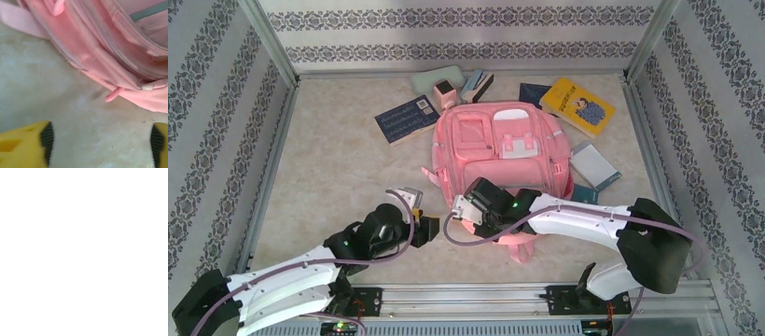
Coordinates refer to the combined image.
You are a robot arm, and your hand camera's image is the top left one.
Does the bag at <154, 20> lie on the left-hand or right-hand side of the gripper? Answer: Right
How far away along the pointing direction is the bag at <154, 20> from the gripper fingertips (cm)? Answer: Roughly 13.4 cm
